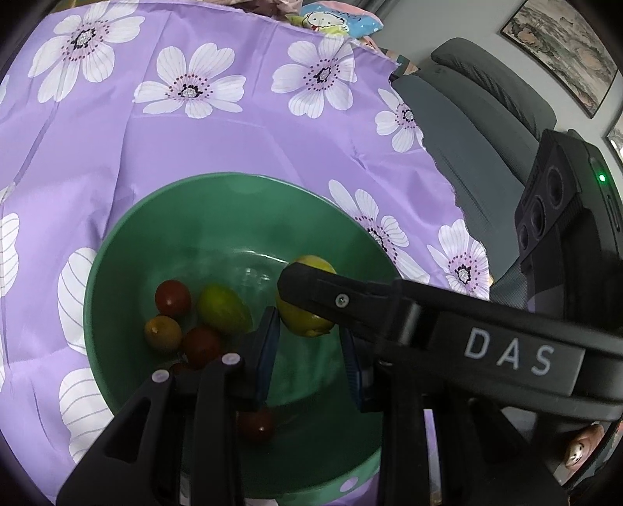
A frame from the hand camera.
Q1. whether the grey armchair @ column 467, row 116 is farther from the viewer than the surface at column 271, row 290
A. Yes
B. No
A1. A

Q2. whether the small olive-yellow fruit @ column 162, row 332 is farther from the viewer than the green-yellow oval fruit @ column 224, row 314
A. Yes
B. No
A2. B

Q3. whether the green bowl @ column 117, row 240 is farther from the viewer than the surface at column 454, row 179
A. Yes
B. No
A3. B

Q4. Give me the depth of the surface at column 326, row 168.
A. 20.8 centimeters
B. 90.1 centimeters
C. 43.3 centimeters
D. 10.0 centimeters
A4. C

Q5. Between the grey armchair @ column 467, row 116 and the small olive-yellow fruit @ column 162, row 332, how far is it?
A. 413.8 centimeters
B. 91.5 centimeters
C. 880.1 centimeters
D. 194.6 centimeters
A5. B

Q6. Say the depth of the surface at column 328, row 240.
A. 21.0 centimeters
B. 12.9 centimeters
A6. A

